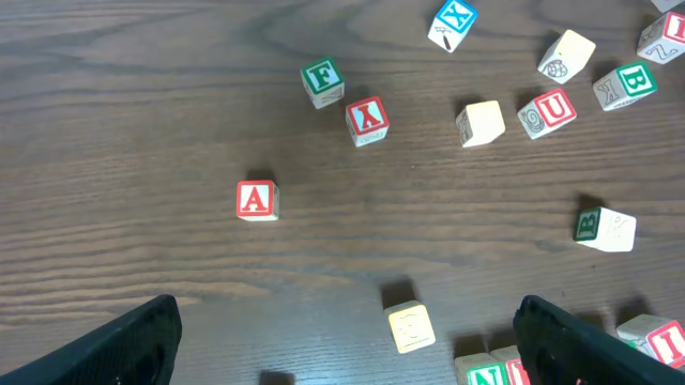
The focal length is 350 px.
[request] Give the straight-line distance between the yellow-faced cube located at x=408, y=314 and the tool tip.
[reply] Around 19.4 centimeters
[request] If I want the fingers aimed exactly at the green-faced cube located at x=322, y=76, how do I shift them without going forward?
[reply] 1.9 centimeters left, 3.0 centimeters up
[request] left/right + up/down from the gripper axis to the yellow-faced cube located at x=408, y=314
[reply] 5.0 centimeters right, 13.4 centimeters down
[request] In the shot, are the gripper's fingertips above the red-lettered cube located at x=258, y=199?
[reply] No
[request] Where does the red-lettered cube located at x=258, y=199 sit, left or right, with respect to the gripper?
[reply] Left
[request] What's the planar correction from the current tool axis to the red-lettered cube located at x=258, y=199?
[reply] 7.1 centimeters left, 5.9 centimeters down
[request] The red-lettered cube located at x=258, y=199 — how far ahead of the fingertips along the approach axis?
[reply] Around 18.5 centimeters
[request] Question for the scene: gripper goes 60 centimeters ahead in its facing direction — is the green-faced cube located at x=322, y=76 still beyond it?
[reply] No
